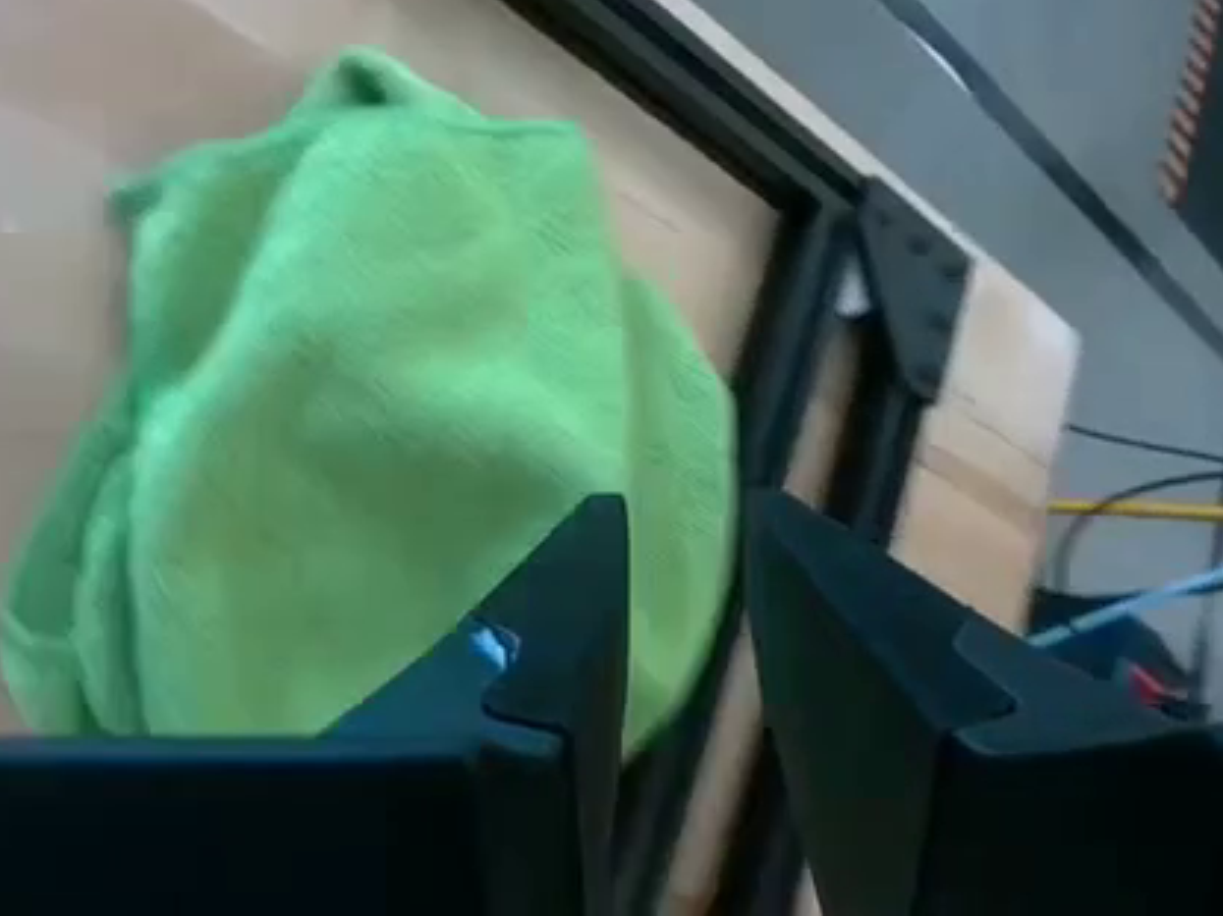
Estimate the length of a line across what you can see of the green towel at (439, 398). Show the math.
Actual span ≈ 14.9 cm
Endpoints: (114, 388), (729, 407)
Apparent span = √((729 − 114)² + (407 − 388)²) = 615 px
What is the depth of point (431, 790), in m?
0.033
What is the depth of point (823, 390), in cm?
33.4
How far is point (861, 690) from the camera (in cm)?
7.3
